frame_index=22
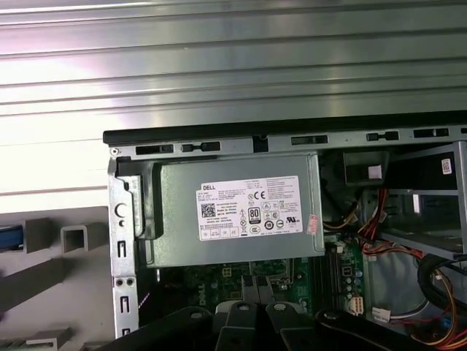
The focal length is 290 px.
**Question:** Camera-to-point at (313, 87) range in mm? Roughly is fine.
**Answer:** It's about 381 mm away.

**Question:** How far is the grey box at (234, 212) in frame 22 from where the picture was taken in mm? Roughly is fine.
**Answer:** 216 mm, roughly.

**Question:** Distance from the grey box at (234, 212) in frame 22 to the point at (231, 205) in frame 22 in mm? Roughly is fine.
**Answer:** Somewhere around 7 mm.

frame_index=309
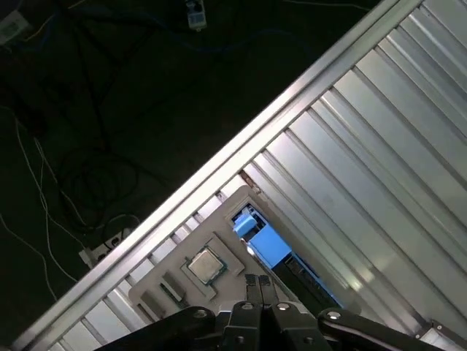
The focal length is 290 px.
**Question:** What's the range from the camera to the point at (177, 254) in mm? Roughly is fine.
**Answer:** 360 mm, roughly.

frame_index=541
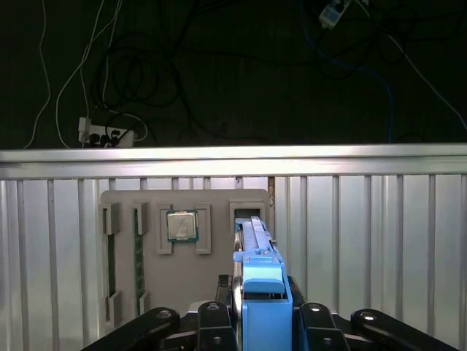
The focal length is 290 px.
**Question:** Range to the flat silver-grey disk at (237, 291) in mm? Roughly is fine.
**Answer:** The flat silver-grey disk at (237, 291) sits about 128 mm away.

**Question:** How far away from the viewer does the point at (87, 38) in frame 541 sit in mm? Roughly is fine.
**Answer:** The point at (87, 38) in frame 541 sits about 1178 mm away.

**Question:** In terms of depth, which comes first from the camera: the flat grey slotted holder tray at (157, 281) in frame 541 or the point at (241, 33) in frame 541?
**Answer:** The flat grey slotted holder tray at (157, 281) in frame 541 is closer to the camera.

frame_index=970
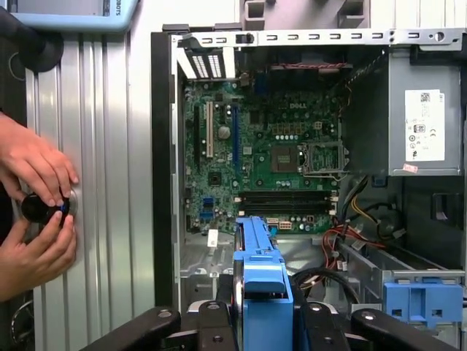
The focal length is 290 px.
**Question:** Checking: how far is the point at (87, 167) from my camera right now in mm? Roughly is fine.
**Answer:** It's about 488 mm away.

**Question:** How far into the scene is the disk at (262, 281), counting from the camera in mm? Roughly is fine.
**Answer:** About 119 mm.

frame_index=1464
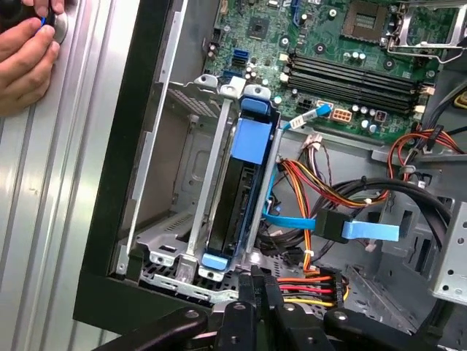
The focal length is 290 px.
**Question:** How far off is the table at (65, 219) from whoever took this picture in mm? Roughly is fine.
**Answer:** Maybe 378 mm.

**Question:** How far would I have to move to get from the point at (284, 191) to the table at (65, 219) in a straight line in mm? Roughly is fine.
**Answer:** Close to 287 mm.

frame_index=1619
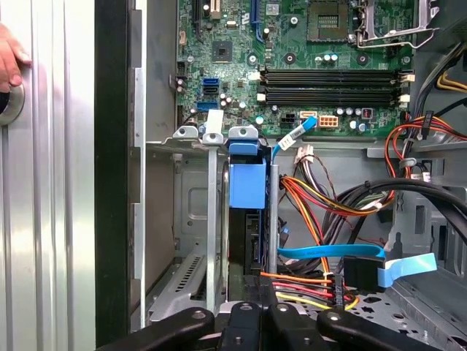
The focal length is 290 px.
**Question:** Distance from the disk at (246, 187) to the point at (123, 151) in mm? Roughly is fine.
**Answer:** Straight line: 73 mm.

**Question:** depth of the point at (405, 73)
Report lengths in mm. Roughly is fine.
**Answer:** Somewhere near 289 mm.

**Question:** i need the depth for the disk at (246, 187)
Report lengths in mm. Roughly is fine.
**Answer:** Around 173 mm.

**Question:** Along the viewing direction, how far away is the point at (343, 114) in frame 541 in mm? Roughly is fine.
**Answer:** It's 1179 mm away.

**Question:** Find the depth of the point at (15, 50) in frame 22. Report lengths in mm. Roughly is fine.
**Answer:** I'd say 377 mm.

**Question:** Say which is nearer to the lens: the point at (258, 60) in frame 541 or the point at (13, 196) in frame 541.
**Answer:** The point at (13, 196) in frame 541, I think.

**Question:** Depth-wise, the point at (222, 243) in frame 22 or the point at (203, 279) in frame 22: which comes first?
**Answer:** The point at (222, 243) in frame 22, by the look of it.

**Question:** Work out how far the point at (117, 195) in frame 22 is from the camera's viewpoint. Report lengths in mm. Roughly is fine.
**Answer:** The camera is 200 mm from the point at (117, 195) in frame 22.

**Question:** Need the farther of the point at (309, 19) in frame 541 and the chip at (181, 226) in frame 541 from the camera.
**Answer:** The more distant is the point at (309, 19) in frame 541.

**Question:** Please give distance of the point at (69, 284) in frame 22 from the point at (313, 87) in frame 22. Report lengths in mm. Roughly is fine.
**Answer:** The distance is about 404 mm.

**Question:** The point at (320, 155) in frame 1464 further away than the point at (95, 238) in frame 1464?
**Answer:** Yes

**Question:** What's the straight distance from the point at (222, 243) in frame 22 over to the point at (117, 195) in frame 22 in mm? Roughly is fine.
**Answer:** About 82 mm apart.

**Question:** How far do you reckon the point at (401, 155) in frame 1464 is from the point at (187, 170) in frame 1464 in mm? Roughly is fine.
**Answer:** I'd say 243 mm.

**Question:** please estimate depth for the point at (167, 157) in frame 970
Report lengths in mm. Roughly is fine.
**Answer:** About 310 mm.

